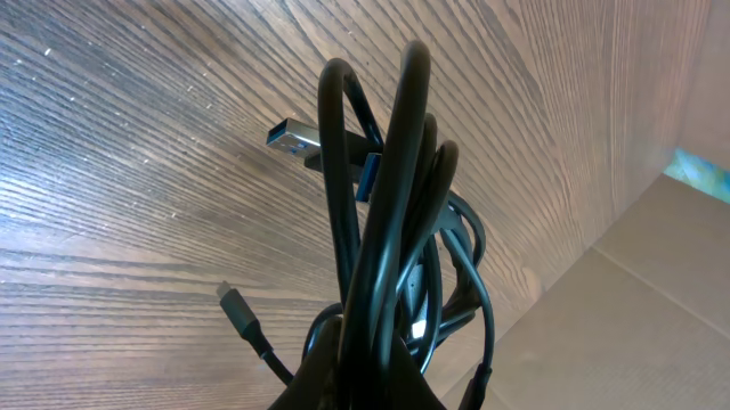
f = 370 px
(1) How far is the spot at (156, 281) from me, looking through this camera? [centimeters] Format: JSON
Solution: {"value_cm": 23.8}
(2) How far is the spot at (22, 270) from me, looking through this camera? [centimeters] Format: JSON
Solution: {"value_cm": 18.8}
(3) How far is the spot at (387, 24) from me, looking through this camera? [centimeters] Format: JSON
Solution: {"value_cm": 22.1}
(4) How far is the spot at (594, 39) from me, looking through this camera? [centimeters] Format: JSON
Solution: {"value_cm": 35.2}
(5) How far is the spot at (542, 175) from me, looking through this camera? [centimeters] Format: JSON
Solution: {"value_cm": 46.4}
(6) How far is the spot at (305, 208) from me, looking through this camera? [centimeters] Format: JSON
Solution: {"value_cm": 27.2}
